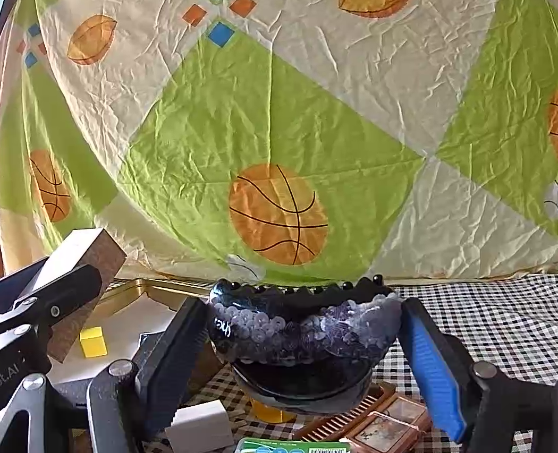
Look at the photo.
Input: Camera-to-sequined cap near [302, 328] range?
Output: 4 in
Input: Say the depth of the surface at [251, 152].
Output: 19 in
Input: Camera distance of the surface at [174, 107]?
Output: 20 in
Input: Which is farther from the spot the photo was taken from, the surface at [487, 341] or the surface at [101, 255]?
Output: the surface at [487, 341]
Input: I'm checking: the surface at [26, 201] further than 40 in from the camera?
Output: no
